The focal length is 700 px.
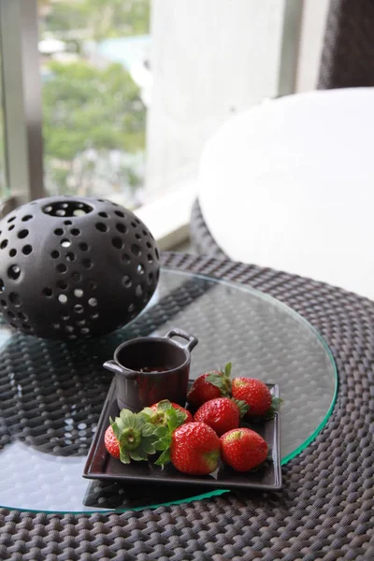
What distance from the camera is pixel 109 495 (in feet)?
2.29

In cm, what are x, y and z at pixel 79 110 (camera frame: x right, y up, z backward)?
(-62, 98, -407)

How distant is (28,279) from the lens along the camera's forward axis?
0.87 meters

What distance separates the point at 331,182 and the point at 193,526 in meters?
0.97

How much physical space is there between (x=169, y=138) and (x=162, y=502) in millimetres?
2609

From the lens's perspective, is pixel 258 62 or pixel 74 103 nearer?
pixel 258 62

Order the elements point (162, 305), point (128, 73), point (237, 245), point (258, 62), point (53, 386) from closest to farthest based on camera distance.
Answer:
point (53, 386)
point (162, 305)
point (237, 245)
point (258, 62)
point (128, 73)

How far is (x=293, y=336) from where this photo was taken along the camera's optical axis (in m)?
1.04

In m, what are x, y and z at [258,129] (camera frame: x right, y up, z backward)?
(0.17, 0.36, -1.67)

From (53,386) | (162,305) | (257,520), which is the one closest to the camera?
(257,520)

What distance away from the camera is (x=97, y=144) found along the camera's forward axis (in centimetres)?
412

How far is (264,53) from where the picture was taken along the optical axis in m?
2.94

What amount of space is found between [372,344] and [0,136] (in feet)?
4.12

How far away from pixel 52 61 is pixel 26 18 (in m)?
1.76

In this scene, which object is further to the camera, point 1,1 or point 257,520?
point 1,1

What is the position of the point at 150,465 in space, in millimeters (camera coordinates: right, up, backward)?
(-37, -187, -712)

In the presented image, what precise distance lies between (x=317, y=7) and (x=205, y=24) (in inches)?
18.2

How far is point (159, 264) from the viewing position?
3.23ft

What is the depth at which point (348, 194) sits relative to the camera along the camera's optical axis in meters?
1.44

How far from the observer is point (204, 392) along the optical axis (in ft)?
2.58

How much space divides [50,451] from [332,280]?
31.5 inches

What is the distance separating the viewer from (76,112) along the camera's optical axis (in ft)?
13.4

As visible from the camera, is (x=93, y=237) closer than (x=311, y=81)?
Yes
